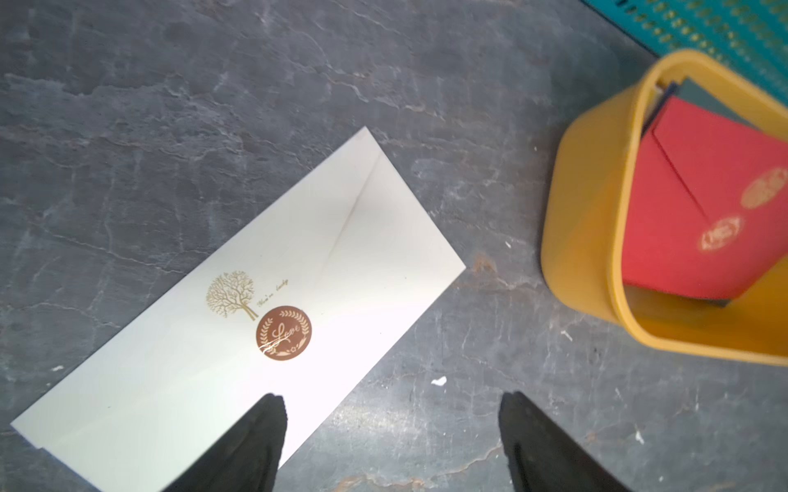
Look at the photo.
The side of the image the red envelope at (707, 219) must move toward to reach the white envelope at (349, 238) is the left.
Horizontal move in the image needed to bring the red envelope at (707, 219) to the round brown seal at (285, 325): left.
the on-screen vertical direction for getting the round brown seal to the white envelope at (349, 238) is up
